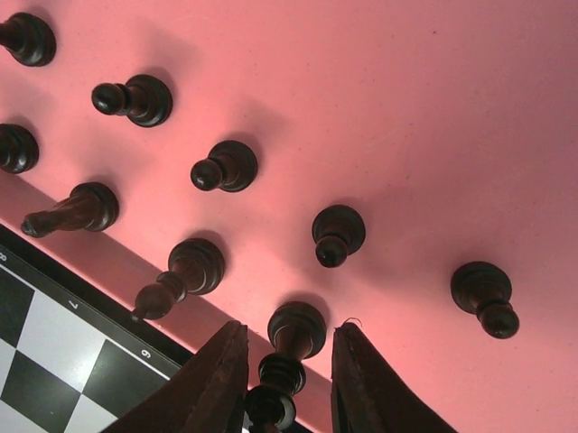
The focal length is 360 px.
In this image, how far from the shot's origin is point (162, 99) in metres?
0.106

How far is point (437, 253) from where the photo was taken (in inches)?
4.06

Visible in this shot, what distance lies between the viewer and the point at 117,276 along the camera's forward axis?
0.405 feet

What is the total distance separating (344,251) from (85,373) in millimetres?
114

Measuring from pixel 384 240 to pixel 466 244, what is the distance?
23 mm

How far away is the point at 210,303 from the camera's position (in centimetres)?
12.6

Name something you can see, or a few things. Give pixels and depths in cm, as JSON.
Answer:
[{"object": "pink tray", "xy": [406, 108], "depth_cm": 9.5}]

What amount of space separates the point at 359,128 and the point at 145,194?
74 millimetres

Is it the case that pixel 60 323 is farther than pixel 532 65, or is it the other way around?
pixel 60 323

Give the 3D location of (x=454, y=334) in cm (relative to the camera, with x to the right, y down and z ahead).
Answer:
(5.1, 3.7, 10.9)

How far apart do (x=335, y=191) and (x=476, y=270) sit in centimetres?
4.5

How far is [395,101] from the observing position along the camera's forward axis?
0.311ft

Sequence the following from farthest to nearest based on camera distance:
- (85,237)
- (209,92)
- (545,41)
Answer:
1. (85,237)
2. (209,92)
3. (545,41)

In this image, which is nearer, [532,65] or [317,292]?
[532,65]

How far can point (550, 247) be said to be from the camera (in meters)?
0.096

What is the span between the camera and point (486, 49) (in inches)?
3.42

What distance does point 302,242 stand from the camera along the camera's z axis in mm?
112

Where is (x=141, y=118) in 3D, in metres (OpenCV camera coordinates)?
(-0.044, -0.029, 0.105)
